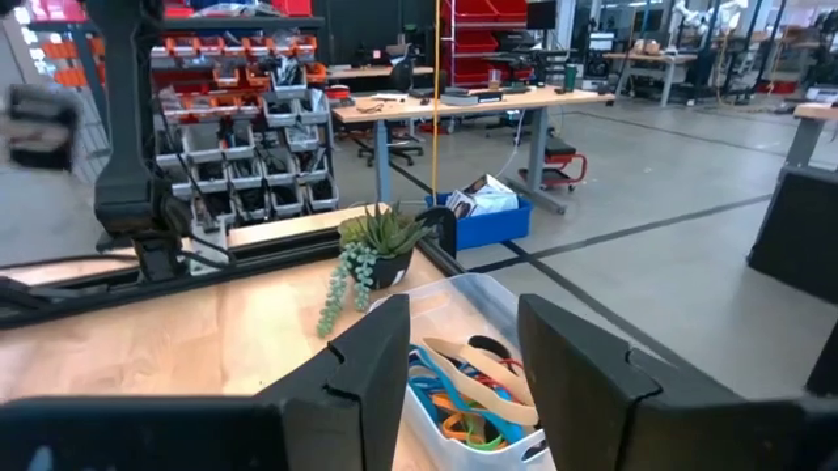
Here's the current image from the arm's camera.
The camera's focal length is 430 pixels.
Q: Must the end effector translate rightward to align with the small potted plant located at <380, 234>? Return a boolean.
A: false
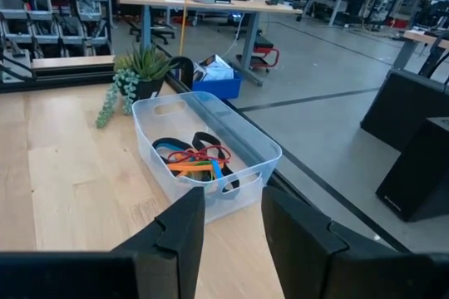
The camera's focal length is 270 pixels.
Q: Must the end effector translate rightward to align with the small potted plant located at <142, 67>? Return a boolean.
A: false
